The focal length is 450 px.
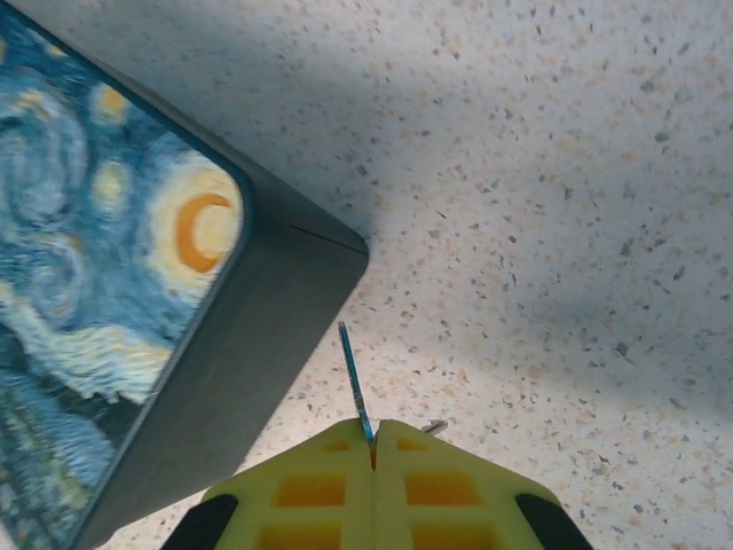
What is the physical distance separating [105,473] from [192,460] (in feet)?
0.11

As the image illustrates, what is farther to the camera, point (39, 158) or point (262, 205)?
point (39, 158)

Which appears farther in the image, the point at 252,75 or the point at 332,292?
the point at 252,75

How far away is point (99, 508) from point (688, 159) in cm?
19.8

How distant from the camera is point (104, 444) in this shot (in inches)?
4.63

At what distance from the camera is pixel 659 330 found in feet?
0.44

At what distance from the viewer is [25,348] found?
134 millimetres

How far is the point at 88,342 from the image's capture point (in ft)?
0.40

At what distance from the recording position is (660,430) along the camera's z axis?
0.13 metres

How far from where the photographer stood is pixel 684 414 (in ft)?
0.43

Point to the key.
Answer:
[353,379]

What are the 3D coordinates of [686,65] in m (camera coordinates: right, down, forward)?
(0.100, -0.067, 0.139)

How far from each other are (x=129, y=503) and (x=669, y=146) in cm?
19.6

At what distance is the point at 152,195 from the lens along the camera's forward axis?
11.8cm

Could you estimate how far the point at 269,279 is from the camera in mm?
121

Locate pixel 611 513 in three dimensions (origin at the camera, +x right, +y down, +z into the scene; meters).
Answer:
(0.074, 0.072, 0.136)

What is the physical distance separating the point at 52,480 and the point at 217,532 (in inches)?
3.95

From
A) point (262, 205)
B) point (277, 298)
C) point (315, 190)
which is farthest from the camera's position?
point (315, 190)
